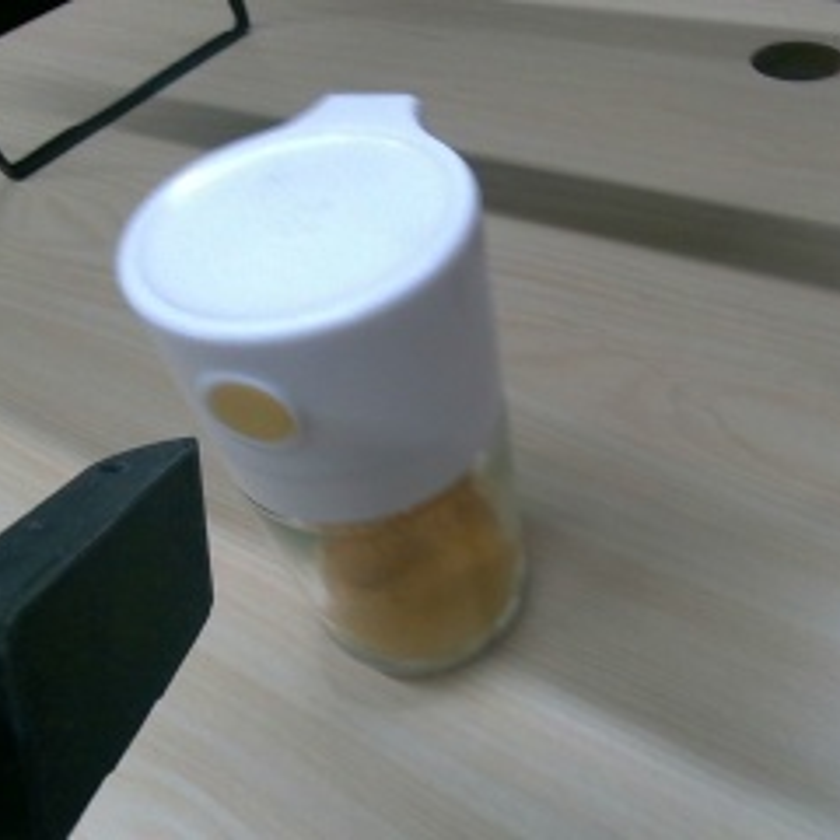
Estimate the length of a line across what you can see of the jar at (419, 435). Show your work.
True span ≈ 13.4 cm
Edge pixels: (241, 141), (519, 599)
Span in pixels = √((519 - 241)² + (599 - 141)²) = 536 px
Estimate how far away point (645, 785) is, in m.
0.19
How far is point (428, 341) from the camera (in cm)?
13.6
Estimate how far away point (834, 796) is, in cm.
18.2
